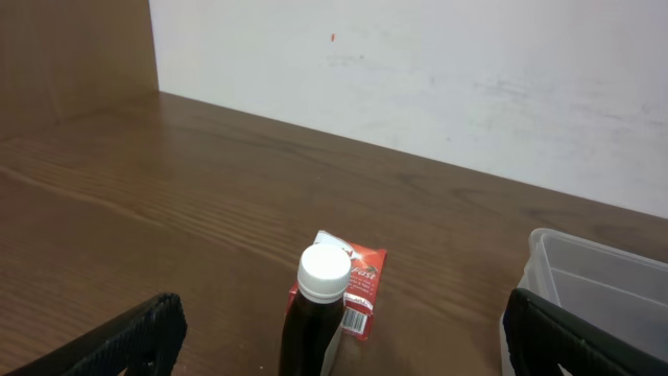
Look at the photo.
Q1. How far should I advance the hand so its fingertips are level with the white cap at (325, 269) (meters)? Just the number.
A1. 0.079

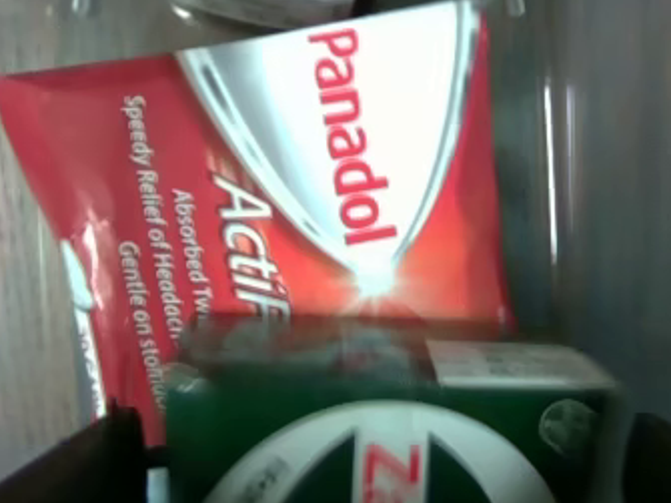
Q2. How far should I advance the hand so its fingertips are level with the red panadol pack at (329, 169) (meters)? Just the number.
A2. 0.026

